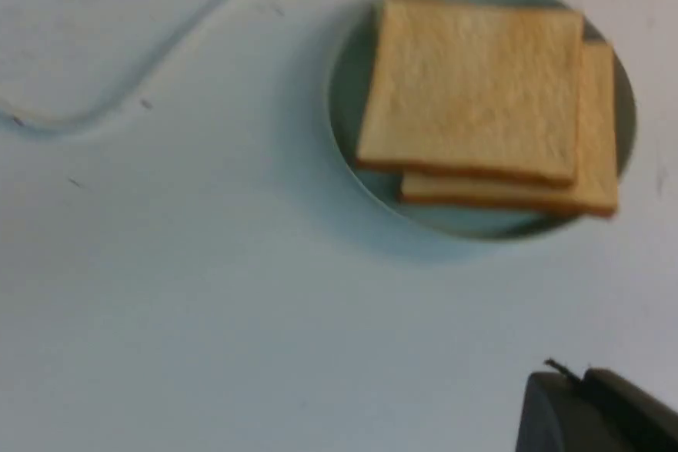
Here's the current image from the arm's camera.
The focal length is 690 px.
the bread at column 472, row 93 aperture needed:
108 mm
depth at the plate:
371 mm
